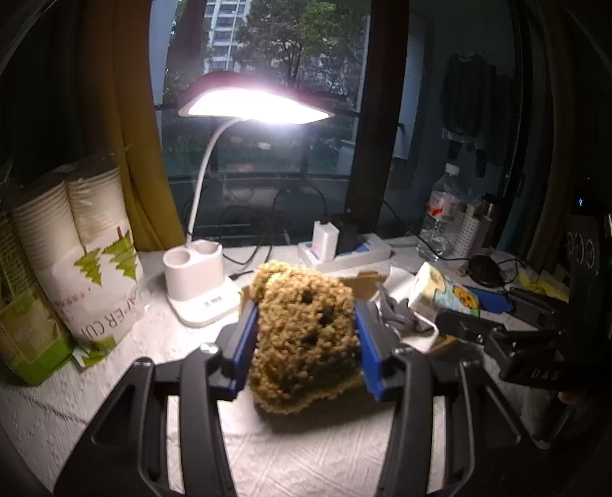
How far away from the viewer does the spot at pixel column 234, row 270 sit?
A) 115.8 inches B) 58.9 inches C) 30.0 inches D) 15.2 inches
D
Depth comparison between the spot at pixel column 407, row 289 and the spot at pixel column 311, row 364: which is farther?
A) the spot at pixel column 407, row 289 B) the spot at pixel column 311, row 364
A
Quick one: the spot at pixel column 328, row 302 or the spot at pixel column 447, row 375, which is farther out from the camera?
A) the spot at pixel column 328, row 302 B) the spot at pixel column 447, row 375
A
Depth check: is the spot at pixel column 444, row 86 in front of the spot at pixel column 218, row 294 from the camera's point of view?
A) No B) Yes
A
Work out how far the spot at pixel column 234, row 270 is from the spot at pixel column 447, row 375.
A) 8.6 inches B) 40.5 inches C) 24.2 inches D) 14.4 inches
D
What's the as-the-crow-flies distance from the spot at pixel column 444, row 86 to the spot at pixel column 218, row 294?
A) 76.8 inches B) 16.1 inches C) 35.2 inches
A
